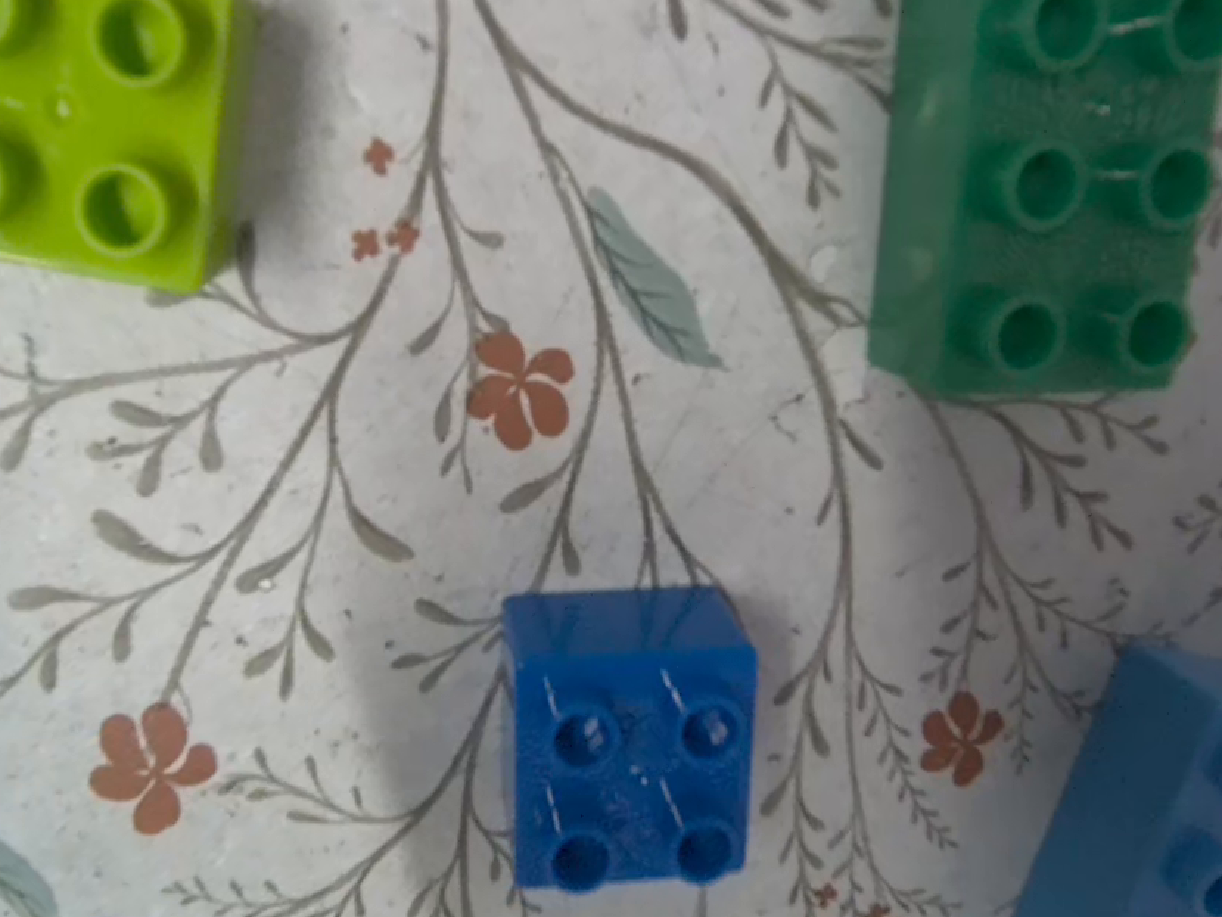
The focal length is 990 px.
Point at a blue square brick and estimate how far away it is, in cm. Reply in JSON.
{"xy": [633, 664], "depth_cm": 12.6}
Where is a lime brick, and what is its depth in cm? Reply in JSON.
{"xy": [72, 62], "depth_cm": 10.3}
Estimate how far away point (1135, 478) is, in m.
0.150
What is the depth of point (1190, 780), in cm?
14.1
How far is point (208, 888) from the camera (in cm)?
15.1
